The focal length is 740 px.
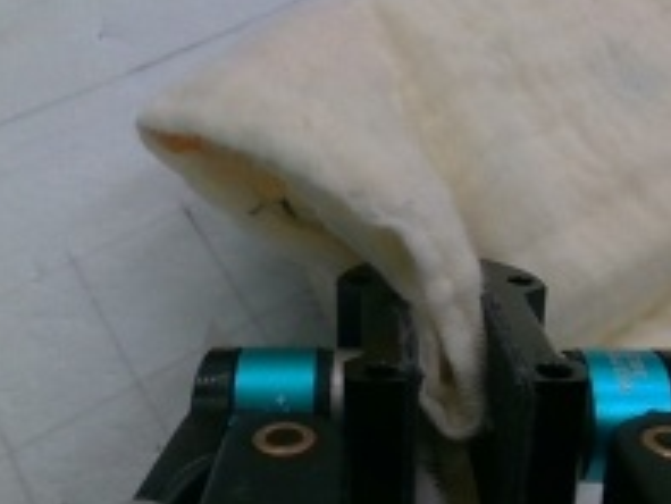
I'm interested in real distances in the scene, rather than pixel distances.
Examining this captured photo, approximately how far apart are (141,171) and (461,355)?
69 mm

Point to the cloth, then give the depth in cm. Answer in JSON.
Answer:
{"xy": [590, 100], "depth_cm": 12.0}

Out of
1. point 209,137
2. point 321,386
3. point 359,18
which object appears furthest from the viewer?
point 359,18

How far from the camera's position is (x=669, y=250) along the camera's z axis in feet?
0.33

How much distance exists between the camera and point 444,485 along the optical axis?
8.9 centimetres

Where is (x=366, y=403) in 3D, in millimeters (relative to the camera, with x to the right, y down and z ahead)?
(3, 15, 73)

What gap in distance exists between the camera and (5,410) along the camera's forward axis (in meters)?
0.11

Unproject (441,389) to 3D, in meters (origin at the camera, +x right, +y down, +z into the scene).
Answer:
(0.013, 0.017, 0.089)

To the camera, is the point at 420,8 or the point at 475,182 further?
the point at 420,8

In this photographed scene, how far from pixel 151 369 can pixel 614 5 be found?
0.10 meters

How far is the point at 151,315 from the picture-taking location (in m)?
0.12

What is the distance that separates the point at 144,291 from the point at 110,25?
0.196ft

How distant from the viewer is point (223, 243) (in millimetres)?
112

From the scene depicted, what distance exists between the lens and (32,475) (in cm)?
10.2

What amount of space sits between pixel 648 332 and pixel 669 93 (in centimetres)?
4.5

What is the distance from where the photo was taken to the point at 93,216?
12.5 centimetres

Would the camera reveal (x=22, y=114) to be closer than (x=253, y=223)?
No

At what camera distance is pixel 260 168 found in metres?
0.10
